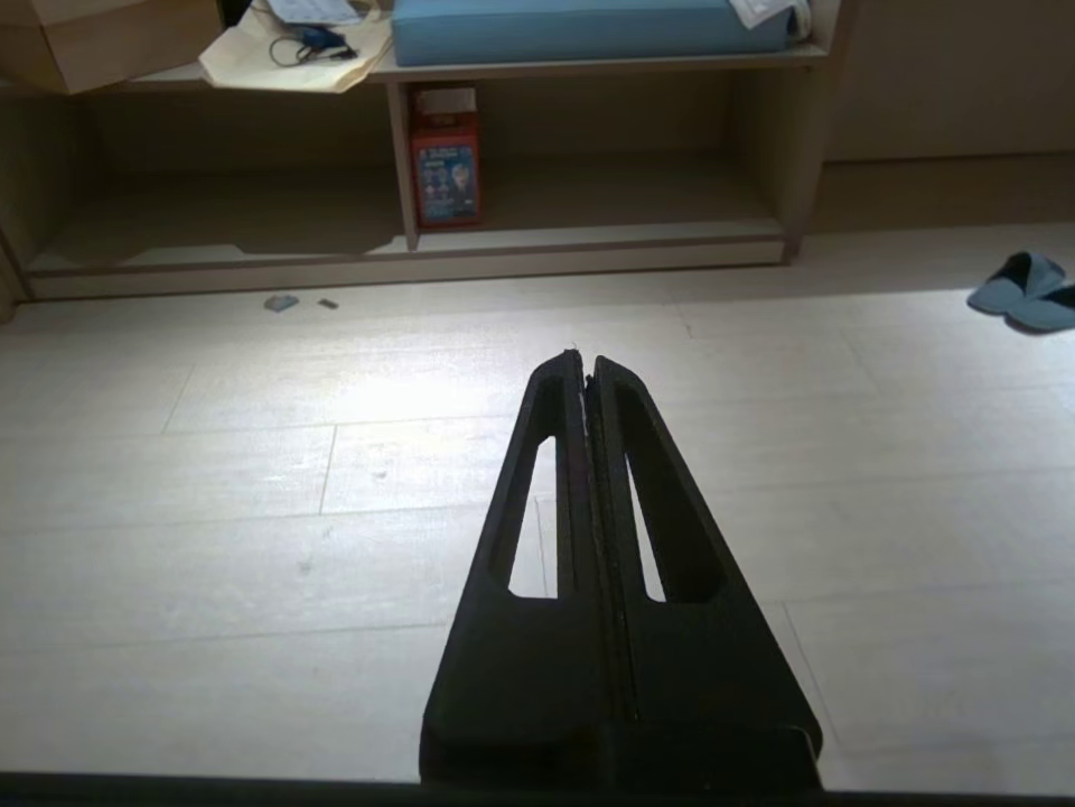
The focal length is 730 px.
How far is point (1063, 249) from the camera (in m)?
1.60
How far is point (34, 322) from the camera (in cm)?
143.1
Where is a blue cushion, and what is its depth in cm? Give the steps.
Pixel: (511, 37)
Edge pixels: (394, 33), (786, 33)
Apparent span = 786 - 394 = 392 px
Real span ≈ 69.3 cm
Depth = focal length · real span / apparent span = 730 · 69.3 / 392 = 129.1 cm
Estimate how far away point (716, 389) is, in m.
1.25
